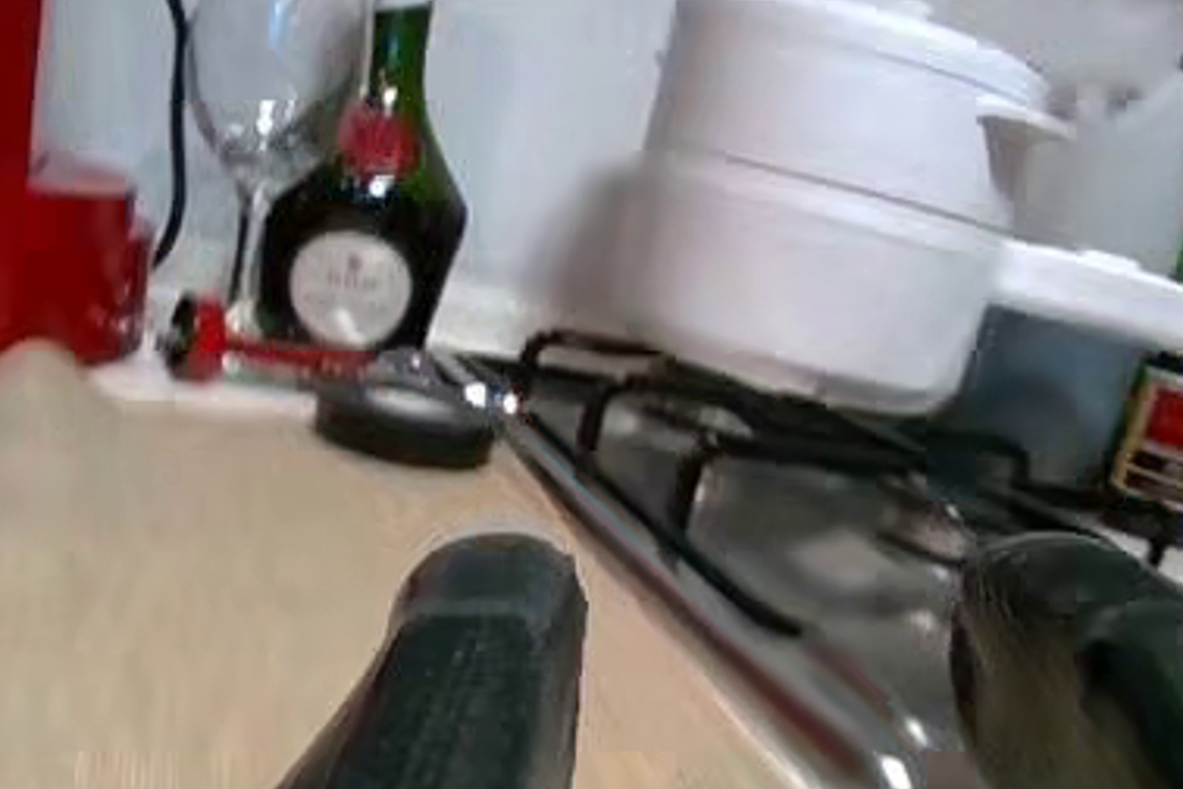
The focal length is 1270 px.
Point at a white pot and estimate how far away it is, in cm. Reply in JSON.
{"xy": [840, 92], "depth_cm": 56.7}
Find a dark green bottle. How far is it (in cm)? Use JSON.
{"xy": [358, 242], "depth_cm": 60.5}
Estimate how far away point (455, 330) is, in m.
0.732
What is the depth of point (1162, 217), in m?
0.725
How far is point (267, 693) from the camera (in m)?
0.264
